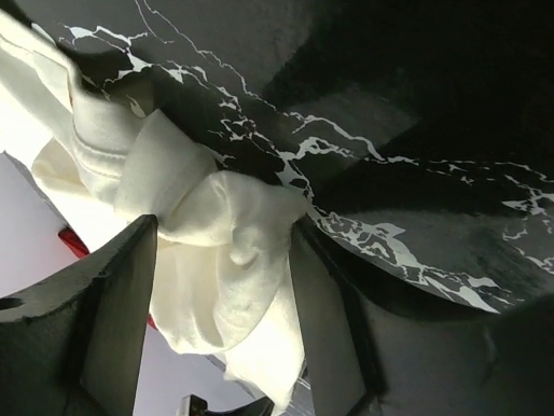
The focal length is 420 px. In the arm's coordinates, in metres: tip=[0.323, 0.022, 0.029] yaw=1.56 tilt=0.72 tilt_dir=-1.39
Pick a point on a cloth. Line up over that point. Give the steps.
Cloth: at (108, 164)
Where the gripper would land: (221, 226)
Offset right in the picture ≈ -0.050 m
Offset up in the picture ≈ 0.000 m
Picture right, in the arm's axes = (cos(yaw), sin(yaw)) = (cos(1.56), sin(1.56)) = (0.011, 1.000)
Picture up, in the arm's axes = (-sin(yaw), cos(yaw)) = (-1.000, 0.011)
Move = offset right × picture right + offset up × picture up = -0.050 × (0.011, 1.000) + 0.000 × (-1.000, 0.011) = (-0.001, -0.050) m
Goal = tip + move = (0.323, 0.022) + (-0.001, -0.050) = (0.322, -0.028) m
Distance to move = √((-0.001)² + (-0.050)²) = 0.050 m
Already lined up (within 0.02 m)? 0.050 ≥ 0.02, so no
